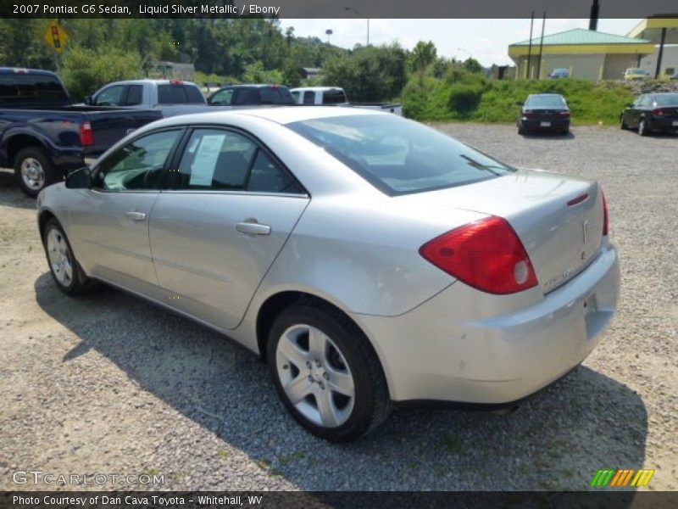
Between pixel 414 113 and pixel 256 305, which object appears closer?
pixel 256 305

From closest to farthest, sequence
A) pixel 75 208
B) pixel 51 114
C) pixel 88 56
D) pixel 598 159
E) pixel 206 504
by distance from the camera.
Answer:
pixel 206 504, pixel 75 208, pixel 51 114, pixel 598 159, pixel 88 56

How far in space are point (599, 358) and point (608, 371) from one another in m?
0.16

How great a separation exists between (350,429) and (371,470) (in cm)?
21

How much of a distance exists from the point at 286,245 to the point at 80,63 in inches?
1071

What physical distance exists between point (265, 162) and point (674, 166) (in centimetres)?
1217

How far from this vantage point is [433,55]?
4122 centimetres

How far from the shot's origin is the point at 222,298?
2.98 metres

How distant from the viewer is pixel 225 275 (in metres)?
2.91

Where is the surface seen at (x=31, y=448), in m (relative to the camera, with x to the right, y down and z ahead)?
(-1.60, 1.01, 2.69)

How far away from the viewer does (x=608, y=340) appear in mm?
3574

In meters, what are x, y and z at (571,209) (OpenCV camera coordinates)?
(1.11, -0.21, 2.47)

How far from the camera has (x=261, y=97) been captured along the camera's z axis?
48.0ft

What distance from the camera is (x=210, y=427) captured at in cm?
280

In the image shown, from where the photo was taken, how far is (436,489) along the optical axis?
235 cm

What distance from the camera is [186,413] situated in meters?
2.93

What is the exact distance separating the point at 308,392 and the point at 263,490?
0.52m

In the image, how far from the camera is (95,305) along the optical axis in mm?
4402

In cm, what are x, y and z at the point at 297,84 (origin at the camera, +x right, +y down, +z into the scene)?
(-341, -1411, 4291)

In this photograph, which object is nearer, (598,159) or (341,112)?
(341,112)

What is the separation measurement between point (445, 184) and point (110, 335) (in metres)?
2.73

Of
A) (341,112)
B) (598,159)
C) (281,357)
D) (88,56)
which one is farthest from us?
(88,56)

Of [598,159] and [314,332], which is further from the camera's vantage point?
[598,159]
